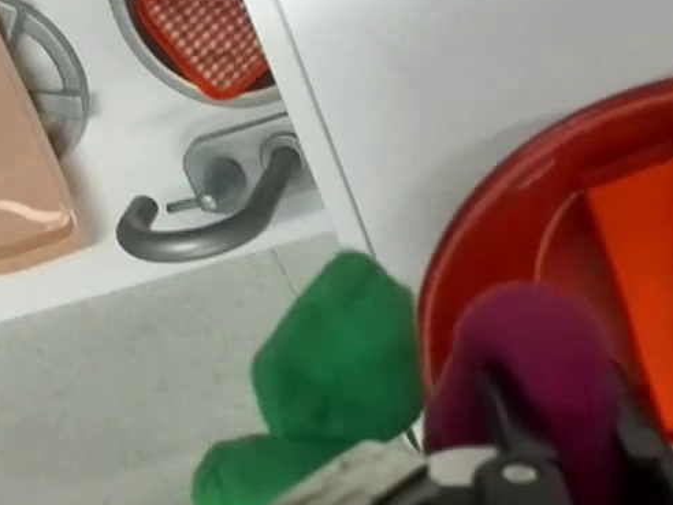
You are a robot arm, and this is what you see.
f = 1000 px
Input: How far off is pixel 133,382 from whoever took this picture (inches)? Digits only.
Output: 55.0
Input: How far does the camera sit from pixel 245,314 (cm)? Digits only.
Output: 131.7
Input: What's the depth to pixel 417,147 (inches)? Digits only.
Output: 12.1
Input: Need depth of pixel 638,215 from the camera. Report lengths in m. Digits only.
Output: 0.286
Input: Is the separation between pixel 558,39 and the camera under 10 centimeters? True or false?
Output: false
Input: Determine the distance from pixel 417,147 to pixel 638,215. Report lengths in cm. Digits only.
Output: 6.9
